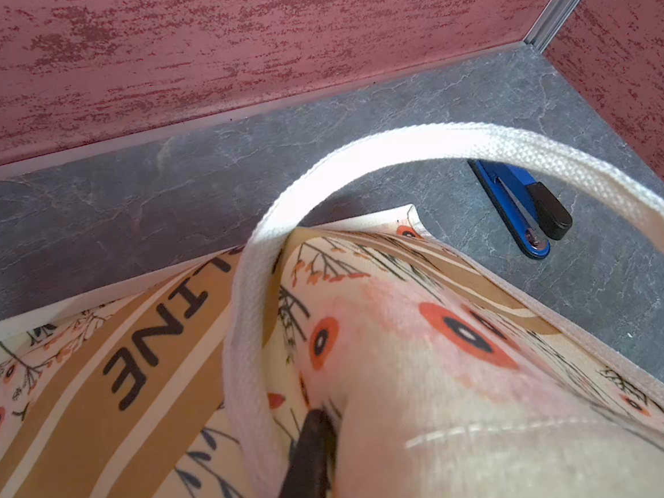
Which is the more faraway one, pixel (480,426) or pixel (136,92)? Tell me briefly.
Pixel (136,92), I'd say.

What distance separates pixel (143,192) from the camera, in cm? Tell me briefly.
40.4cm.

In terms of distance from the camera, does pixel (395,104) exceed pixel (263,12)? True or false?
true

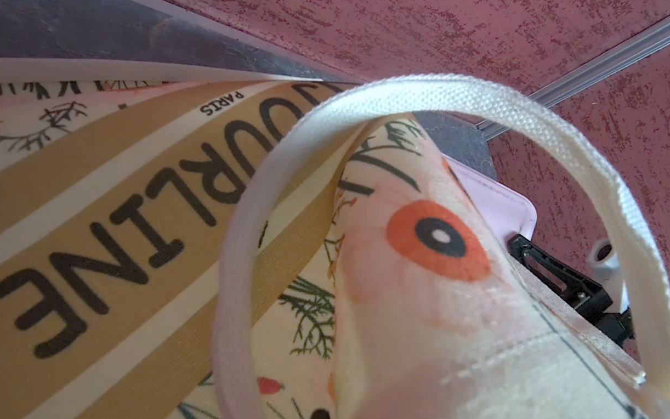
Which is the more faraway one, pixel (488,309) or pixel (350,74)? Tell me briefly.
Pixel (350,74), I'd say.

What distance separates pixel (669,85) from the camera, in cm? Tell me briefly.
63.7cm.

In terms of distance from the camera, does pixel (427,147) exceed pixel (556,412)? True or false?
true

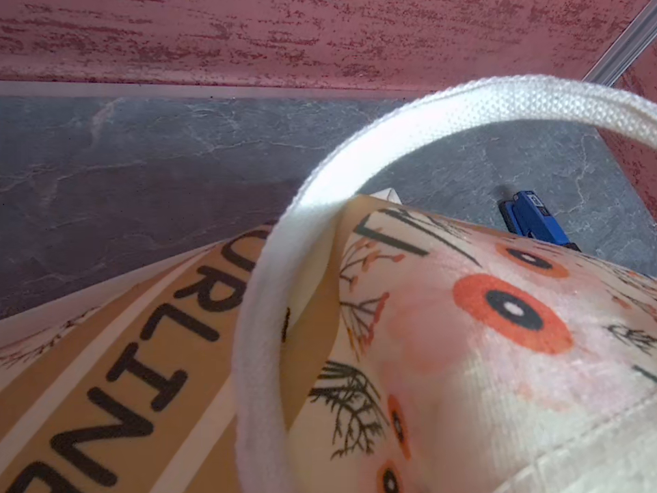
Which is the more faraway one, pixel (562,392) or pixel (502,176)? Tell me briefly.
Pixel (502,176), I'd say.

What distance separates pixel (578,471) from the camera, in cm? Tell me briefly.
6.9cm.

In terms of distance from the camera, does pixel (268,18) exceed pixel (191,374)? True or false?
true

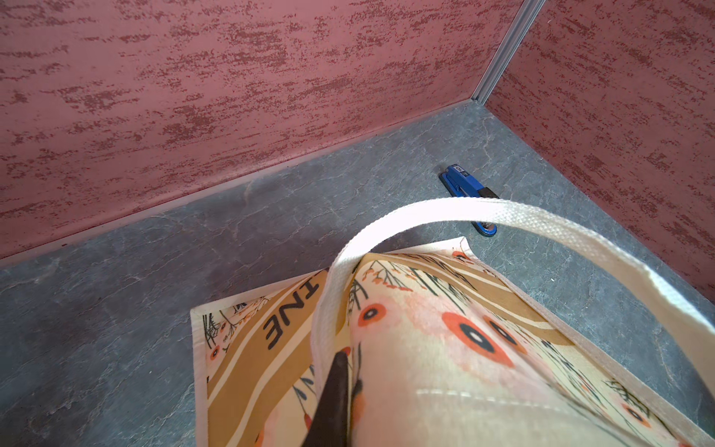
Which is the more faraway one, pixel (486,366) or pixel (120,52)? Tell me briefly.
Pixel (120,52), I'd say.

What distance separates pixel (128,78) from the camera, in cm? Tell me briefly.
28.6cm.

In terms of distance from the camera, does pixel (197,377) exceed pixel (155,287)? True or false?
false

